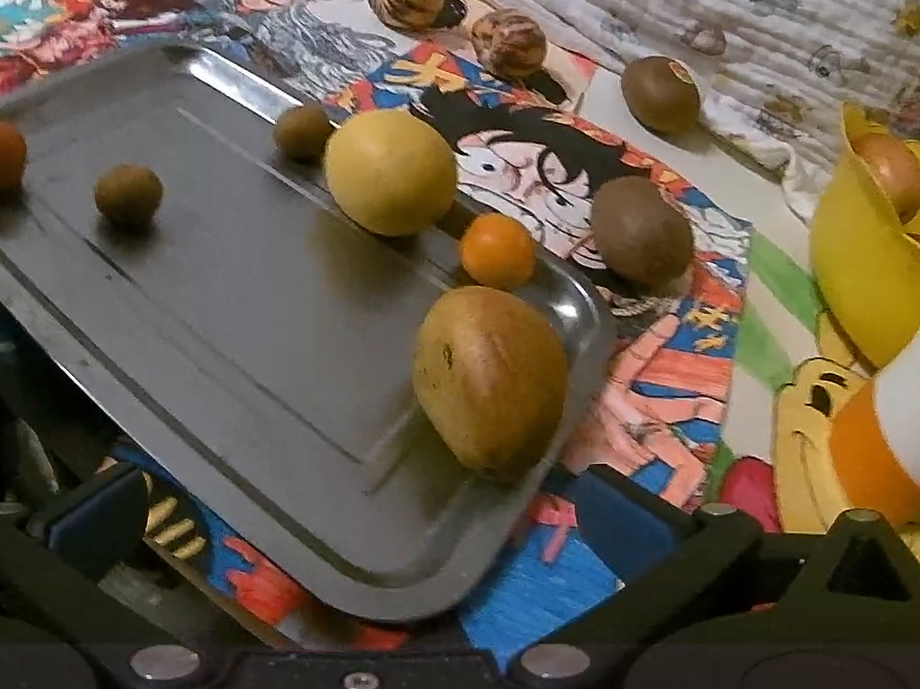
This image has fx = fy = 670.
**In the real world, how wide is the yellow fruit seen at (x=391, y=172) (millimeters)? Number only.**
62

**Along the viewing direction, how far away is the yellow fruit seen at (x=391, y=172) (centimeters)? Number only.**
28.2

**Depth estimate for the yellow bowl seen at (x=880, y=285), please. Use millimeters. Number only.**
300

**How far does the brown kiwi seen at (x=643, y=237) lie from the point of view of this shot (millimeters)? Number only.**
310

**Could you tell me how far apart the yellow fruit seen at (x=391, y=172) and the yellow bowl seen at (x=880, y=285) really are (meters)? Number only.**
0.292

